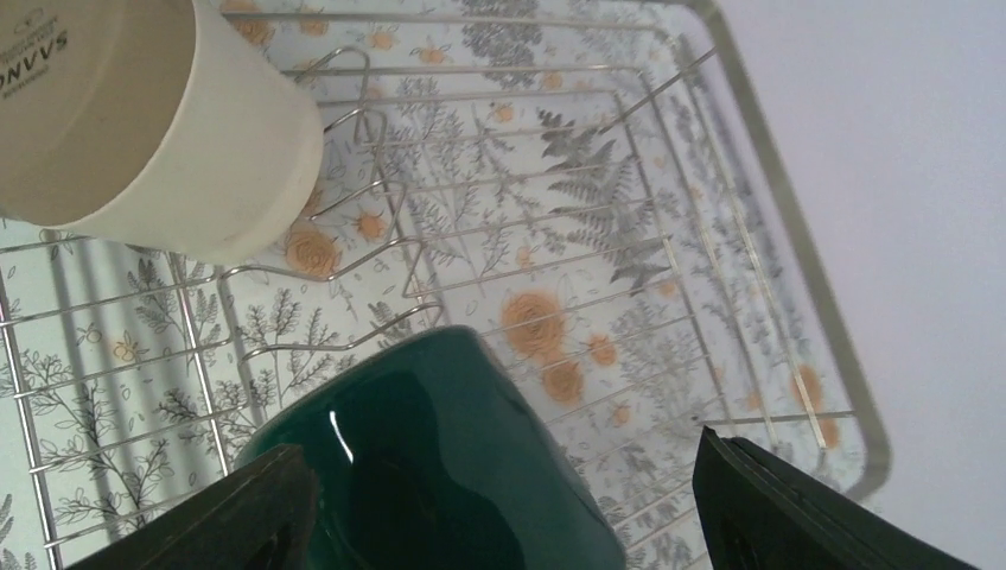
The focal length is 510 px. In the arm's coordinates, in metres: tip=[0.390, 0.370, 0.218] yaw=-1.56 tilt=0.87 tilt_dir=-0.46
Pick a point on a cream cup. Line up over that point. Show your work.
Cream cup: at (142, 131)
Going straight down, the gripper lands at: (446, 466)
Offset right in the picture ≈ -0.084 m
Offset up in the picture ≈ 0.089 m
Picture right, in the arm's axes = (cos(yaw), sin(yaw)) = (cos(-1.56), sin(-1.56)) = (0.011, -1.000)
Picture up, in the arm's axes = (-sin(yaw), cos(yaw)) = (1.000, 0.011)
Move = offset right × picture right + offset up × picture up = -0.084 × (0.011, -1.000) + 0.089 × (1.000, 0.011) = (0.088, 0.085) m
Goal = tip + move = (0.390, 0.370) + (0.088, 0.085) = (0.478, 0.455) m
Length of the move = √(0.088² + 0.085²) = 0.122 m
Lined up before moving (within 0.02 m)? 0.122 ≥ 0.02, so no
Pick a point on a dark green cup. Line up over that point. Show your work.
Dark green cup: at (439, 463)
Going straight down, the gripper lands at: (446, 466)
Offset right in the picture ≈ -0.002 m
Offset up in the picture ≈ 0.000 m
Picture right, in the arm's axes = (cos(yaw), sin(yaw)) = (cos(-1.56), sin(-1.56)) = (0.011, -1.000)
Picture up, in the arm's axes = (-sin(yaw), cos(yaw)) = (1.000, 0.011)
Move = offset right × picture right + offset up × picture up = -0.002 × (0.011, -1.000) + 0.000 × (1.000, 0.011) = (0.000, 0.002) m
Goal = tip + move = (0.390, 0.370) + (0.000, 0.002) = (0.390, 0.372) m
Length of the move = √(0.000² + 0.002²) = 0.002 m
Lined up before moving (within 0.02 m)? 0.002 < 0.02, so yes
